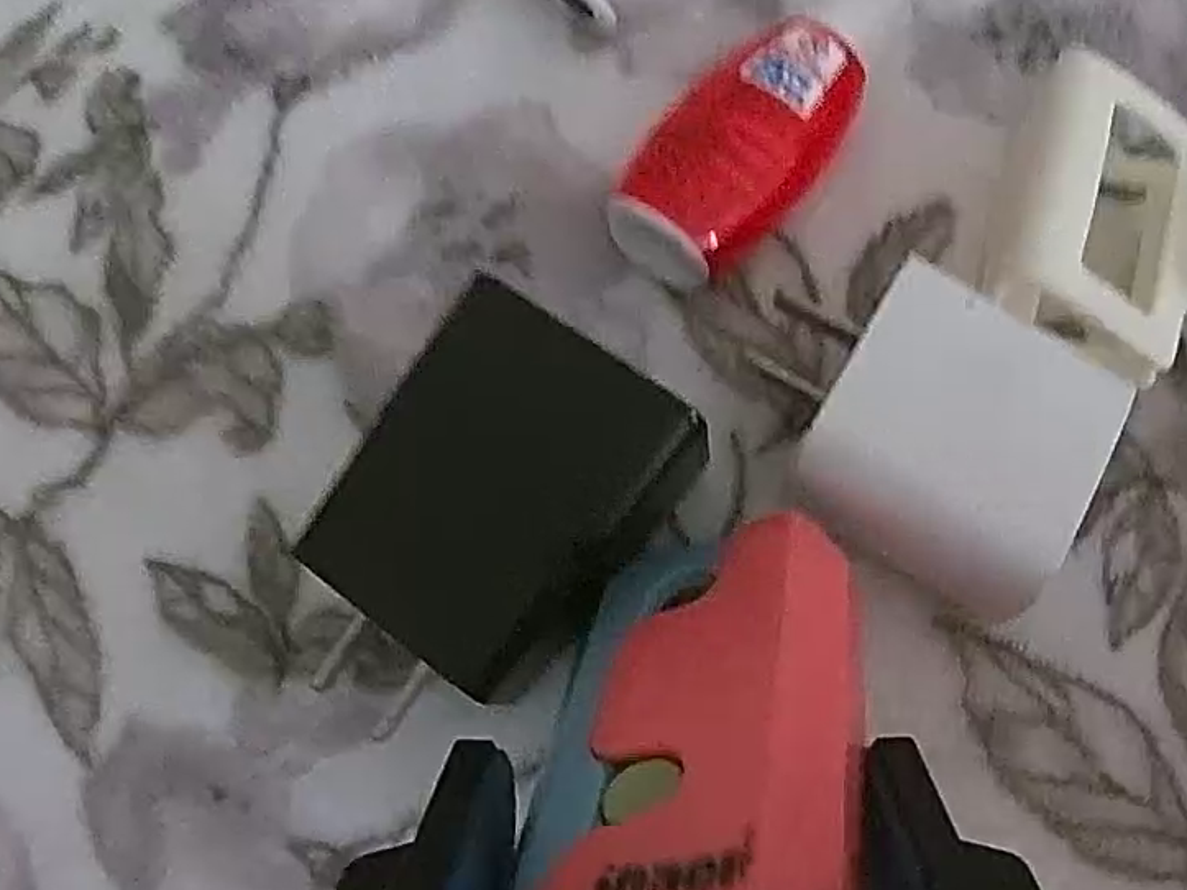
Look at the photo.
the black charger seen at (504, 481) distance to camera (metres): 0.14
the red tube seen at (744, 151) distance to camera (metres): 0.16
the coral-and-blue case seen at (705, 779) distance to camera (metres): 0.11
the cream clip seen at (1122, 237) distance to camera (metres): 0.16
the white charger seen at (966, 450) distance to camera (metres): 0.14
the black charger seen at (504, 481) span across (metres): 0.04
